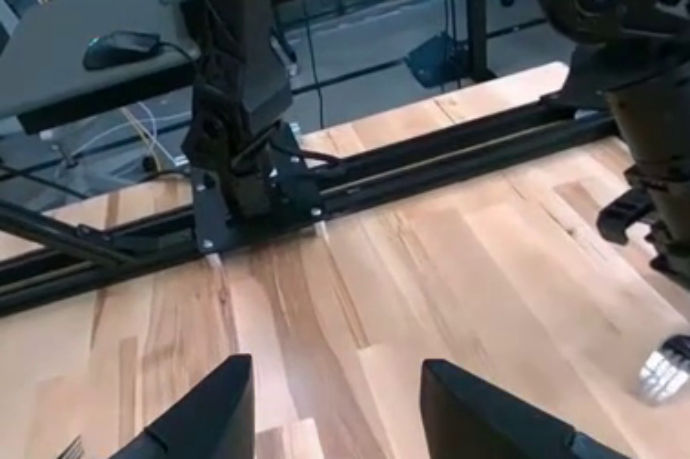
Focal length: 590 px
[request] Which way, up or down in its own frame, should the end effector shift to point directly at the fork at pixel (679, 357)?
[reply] down
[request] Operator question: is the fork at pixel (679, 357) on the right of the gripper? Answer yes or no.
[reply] yes
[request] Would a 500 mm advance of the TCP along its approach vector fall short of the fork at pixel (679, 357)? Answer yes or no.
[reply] no
